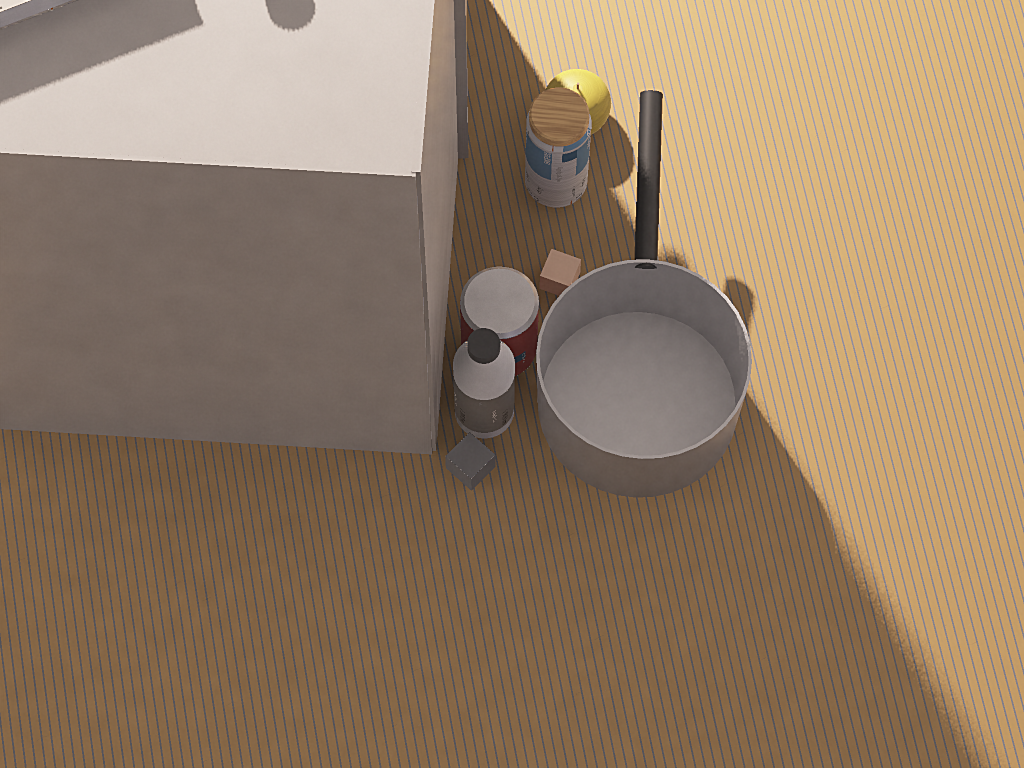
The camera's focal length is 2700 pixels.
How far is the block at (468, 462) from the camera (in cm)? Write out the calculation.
Actual size ≈ 4.0 cm
Edge pixels: (455, 476), (485, 446)
Apparent size = √((485 - 455)² + (476 - 446)²) = 42 px
Depth = focal length × actual size / apparent size = 2700 × 4.0 / 42 = 257.1 cm
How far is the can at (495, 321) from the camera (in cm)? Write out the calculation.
Actual size ≈ 7.2 cm
Edge pixels: (460, 321), (537, 321)
Apparent size = 537 - 460 = 77 px
Depth = focal length × actual size / apparent size = 2700 × 7.2 / 77 = 252.5 cm
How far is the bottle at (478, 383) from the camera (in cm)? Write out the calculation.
Actual size ≈ 5.5 cm
Edge pixels: (454, 383), (514, 383)
Apparent size = 514 - 454 = 60 px
Depth = focal length × actual size / apparent size = 2700 × 5.5 / 60 = 247.5 cm
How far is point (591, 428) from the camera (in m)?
2.59
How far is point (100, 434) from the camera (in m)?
2.59
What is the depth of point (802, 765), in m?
2.48
